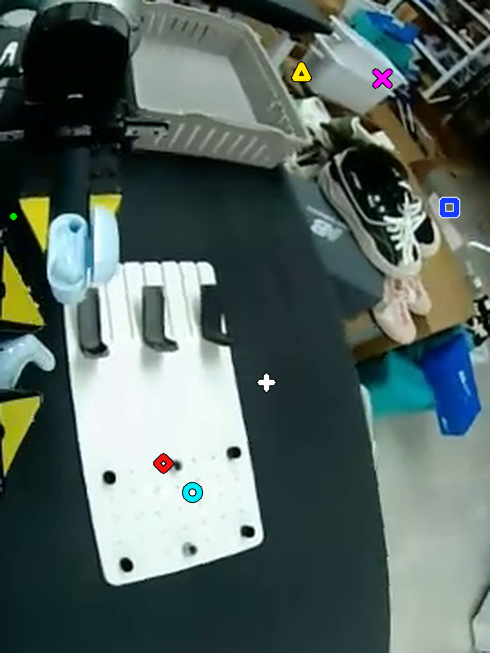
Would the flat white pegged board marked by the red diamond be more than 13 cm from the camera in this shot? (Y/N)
Y
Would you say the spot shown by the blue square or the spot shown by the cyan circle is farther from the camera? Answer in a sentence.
Comparing the spot shown by the cyan circle and the spot shown by the blue square, the more distant object is the spot shown by the blue square.
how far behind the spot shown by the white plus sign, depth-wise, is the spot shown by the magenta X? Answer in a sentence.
The difference in camera distance, the spot shown by the magenta X minus the spot shown by the white plus sign, is 103.0 cm.
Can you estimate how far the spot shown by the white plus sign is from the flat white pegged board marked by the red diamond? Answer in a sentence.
The spot shown by the white plus sign lies at a distance from the flat white pegged board marked by the red diamond of about 14.3 cm.
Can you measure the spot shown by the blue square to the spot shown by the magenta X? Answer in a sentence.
A straight line from the spot shown by the blue square to the spot shown by the magenta X would be 157.3 cm long.
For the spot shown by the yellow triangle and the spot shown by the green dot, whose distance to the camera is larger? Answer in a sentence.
Comparing how far the spot shown by the yellow triangle and the spot shown by the green dot are from the camera, the farther is the spot shown by the yellow triangle.
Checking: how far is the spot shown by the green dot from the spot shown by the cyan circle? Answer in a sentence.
The spot shown by the cyan circle lies at a distance from the spot shown by the green dot of about 32.7 cm.
